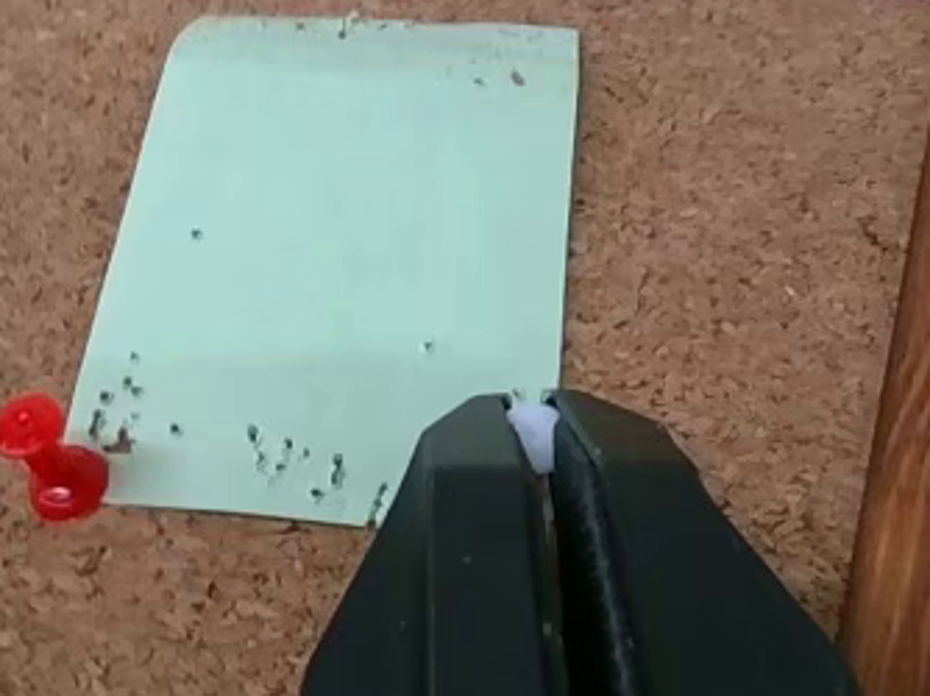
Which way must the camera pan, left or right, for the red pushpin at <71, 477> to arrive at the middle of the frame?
Left

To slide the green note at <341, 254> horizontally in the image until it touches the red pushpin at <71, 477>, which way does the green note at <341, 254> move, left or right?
Left

